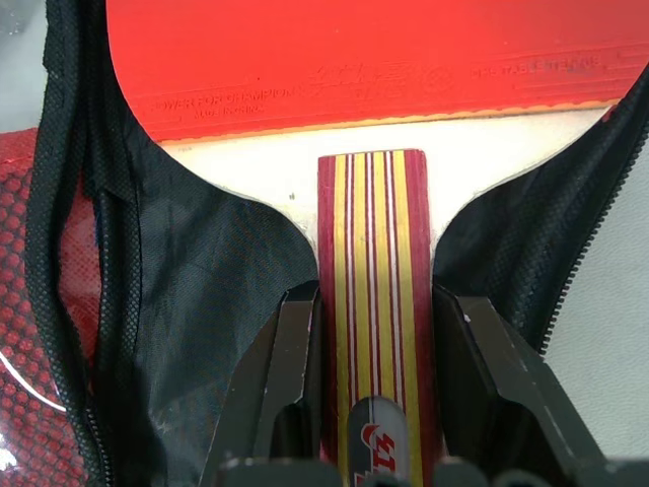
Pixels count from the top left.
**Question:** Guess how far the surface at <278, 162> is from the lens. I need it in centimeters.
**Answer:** 9.9 cm or so.

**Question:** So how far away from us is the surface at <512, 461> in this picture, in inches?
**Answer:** Approximately 2.4 in.

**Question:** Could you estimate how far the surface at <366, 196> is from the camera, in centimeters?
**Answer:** The camera is 9.0 cm from the surface at <366, 196>.

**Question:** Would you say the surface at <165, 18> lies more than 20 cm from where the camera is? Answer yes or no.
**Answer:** No

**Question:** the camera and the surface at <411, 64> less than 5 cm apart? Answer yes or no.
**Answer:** No

